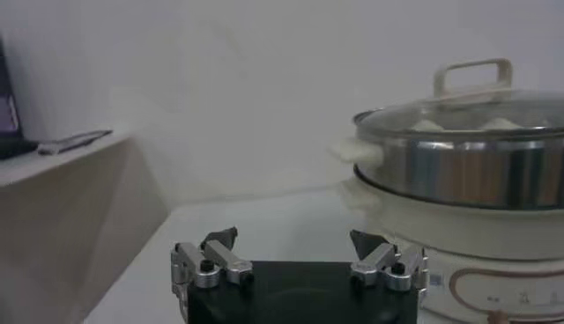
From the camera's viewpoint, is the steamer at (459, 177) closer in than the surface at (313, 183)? yes
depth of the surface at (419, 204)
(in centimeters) 29.3cm
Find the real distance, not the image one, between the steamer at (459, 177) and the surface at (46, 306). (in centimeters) 110.8cm
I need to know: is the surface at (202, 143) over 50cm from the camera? yes
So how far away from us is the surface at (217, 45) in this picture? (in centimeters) 66.6cm
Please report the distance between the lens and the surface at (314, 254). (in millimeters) 470mm
